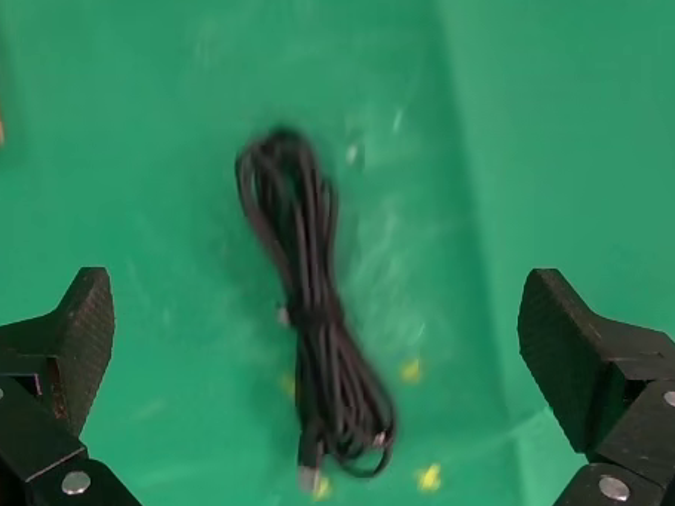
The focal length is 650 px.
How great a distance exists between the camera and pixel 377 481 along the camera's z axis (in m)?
0.434

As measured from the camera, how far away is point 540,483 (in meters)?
0.431

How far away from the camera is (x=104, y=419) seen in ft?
1.442

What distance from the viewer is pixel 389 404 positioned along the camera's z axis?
428 mm

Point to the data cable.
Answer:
[312, 300]

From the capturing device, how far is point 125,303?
0.431 meters

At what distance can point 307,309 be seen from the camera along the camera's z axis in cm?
40.6

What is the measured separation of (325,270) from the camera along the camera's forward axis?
0.408 m
